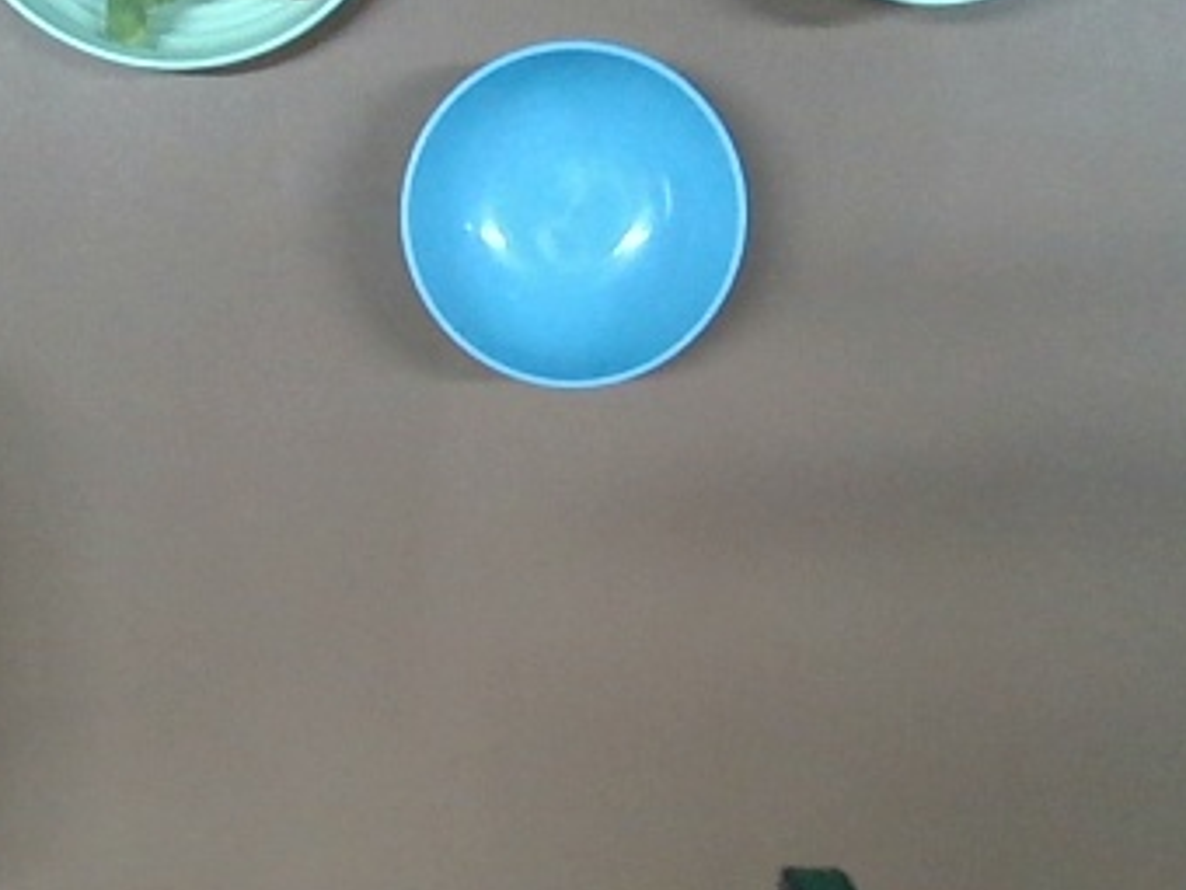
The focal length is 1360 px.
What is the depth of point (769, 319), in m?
0.593
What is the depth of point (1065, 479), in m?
0.603
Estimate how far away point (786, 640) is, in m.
0.625
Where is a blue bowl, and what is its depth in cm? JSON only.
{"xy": [573, 204], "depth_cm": 57.2}
